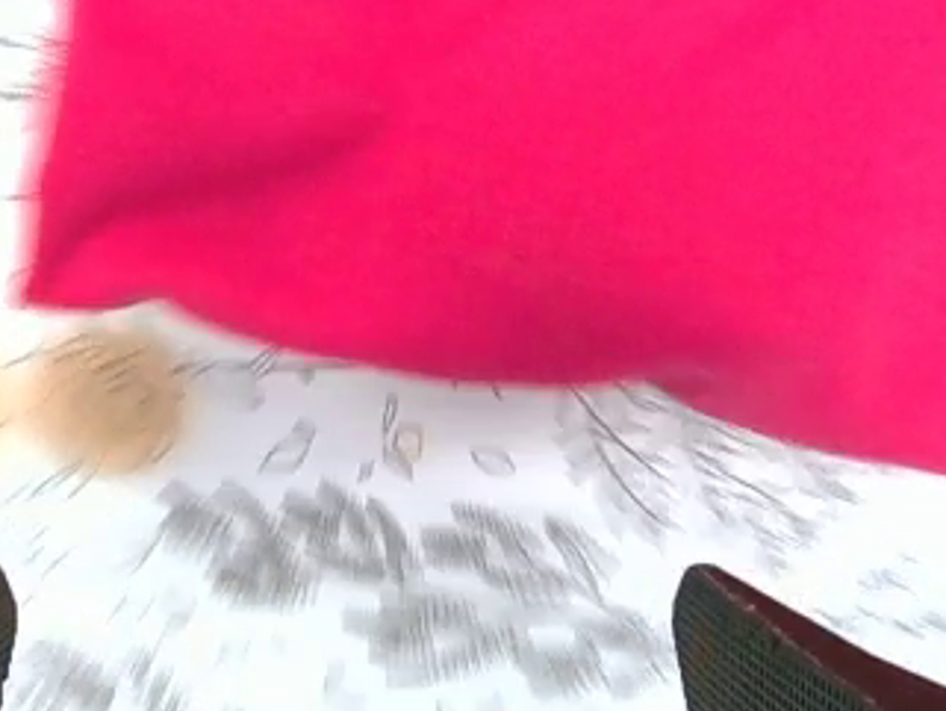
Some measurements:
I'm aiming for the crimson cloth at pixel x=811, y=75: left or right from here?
right
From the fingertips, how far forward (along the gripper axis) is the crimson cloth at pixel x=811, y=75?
approx. 0.105 m
